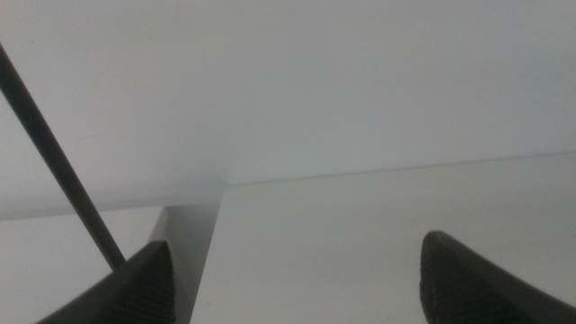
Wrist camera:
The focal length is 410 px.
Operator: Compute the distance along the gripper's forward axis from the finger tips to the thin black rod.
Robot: 22.4 cm
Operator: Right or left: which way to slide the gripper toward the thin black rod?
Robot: left
